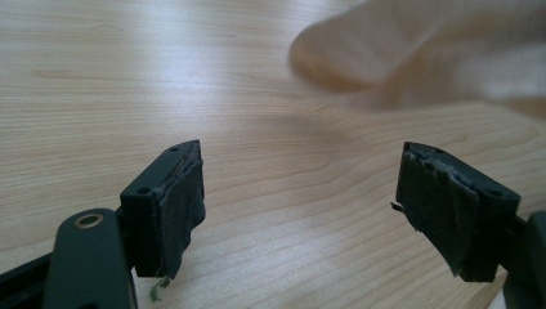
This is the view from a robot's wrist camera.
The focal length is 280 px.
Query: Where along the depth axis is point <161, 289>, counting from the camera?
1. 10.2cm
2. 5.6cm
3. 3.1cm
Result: 1.
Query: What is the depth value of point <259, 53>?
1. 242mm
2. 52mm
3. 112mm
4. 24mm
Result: 1.
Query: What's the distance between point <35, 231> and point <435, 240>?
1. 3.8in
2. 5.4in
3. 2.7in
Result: 2.
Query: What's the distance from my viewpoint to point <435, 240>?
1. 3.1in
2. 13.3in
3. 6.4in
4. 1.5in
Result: 1.
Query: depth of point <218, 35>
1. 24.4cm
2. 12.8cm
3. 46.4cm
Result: 1.
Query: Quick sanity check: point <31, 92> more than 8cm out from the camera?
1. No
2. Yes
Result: 2.
